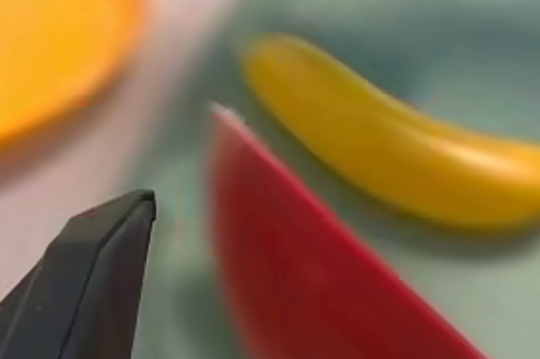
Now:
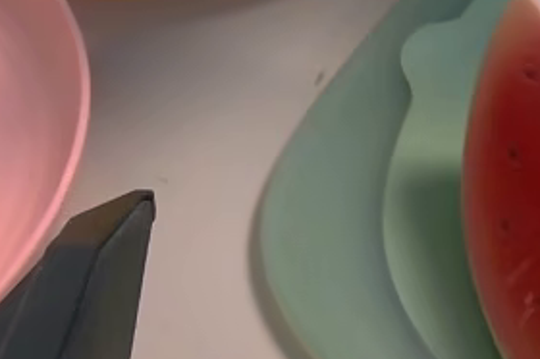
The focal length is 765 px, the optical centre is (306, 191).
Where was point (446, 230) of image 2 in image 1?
[215, 320]
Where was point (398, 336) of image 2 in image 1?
out of view
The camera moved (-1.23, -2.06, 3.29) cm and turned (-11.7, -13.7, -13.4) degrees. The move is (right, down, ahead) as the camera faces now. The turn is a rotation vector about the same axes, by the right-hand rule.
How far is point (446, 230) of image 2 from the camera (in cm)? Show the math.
Same point in image 1: (215, 320)
Lens distortion: small
Without the rotation = (215, 320) rotated by (11.7, 13.7, 13.4) degrees = (389, 160)
Disparity in y = 160 - 230 = -70 px
Pixels from centre = 160 - 191 = -31 px
Depth = (focal length × move down - pixels from centre × move ahead) / disparity = (765 × (-2.06) - (-31) × 3.29) / (-70) = (-1575.9 - (-101.99)) / (-70) = -1473.91 / (-70) = 21.1 cm
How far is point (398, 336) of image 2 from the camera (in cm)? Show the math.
Same point in image 1: out of view, so can't triangulate
Depth ≈ 19.4 cm
